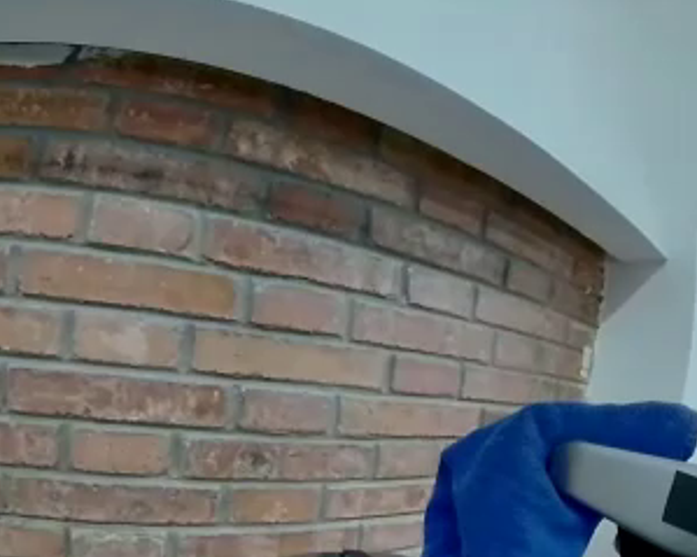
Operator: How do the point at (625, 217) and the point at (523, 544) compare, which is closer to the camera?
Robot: the point at (523, 544)
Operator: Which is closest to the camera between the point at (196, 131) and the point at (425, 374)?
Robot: the point at (196, 131)
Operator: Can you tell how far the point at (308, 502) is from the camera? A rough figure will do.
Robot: 37 cm
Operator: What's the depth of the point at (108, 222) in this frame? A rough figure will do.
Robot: 33 cm
